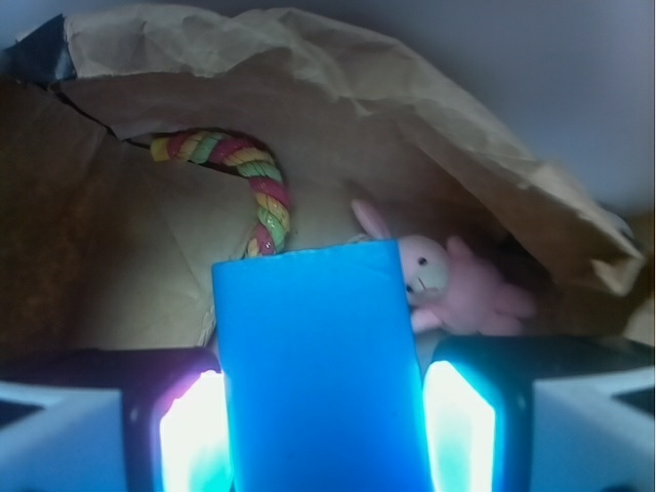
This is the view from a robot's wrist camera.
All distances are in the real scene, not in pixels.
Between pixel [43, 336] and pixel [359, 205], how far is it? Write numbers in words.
Two hundred eight millimetres
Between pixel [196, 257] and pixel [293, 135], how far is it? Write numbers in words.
Ninety-five millimetres
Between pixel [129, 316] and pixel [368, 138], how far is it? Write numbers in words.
One hundred seventy-five millimetres
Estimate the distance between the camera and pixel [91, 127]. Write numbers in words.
One hundred ninety-five millimetres
